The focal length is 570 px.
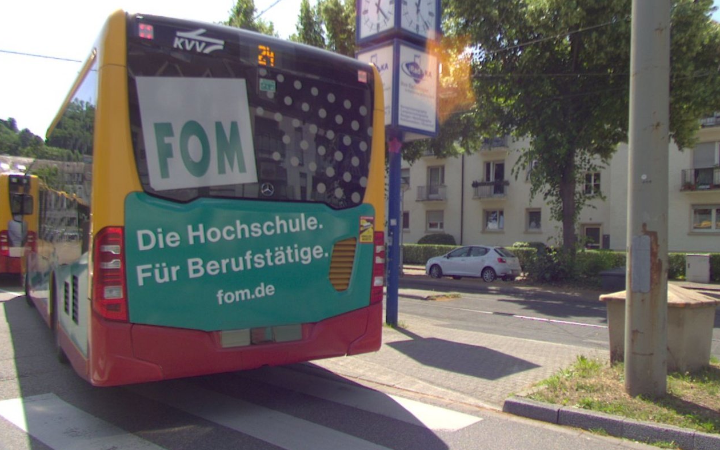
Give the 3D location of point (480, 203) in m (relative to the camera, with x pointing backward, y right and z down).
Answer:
(-34.99, 7.53, -1.28)

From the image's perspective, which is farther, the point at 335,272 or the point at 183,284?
the point at 335,272

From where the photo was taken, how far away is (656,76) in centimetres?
465

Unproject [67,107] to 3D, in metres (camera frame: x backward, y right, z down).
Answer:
(-5.92, -2.89, -1.13)

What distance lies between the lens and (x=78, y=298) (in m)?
4.60

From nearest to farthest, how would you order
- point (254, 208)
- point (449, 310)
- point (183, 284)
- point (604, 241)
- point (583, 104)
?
1. point (183, 284)
2. point (254, 208)
3. point (449, 310)
4. point (583, 104)
5. point (604, 241)

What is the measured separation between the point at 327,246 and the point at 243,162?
0.99 m

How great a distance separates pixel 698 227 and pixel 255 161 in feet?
90.6

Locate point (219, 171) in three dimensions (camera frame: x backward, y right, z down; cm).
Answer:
(-454, -108, -40)

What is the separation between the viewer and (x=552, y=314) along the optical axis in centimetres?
1204

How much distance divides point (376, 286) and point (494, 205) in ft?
99.1

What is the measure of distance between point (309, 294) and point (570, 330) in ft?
22.4

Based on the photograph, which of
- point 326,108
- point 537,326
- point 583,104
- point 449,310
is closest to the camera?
point 326,108

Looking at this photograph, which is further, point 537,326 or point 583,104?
point 583,104

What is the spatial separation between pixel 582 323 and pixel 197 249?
28.8 feet

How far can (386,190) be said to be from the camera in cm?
536

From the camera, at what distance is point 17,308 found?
1126 centimetres

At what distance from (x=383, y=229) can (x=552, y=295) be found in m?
12.2

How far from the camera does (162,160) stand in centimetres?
432

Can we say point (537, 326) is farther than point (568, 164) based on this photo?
No

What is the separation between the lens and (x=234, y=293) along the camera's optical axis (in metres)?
4.55

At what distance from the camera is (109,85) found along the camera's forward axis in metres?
4.15

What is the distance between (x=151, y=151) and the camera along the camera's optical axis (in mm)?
4287
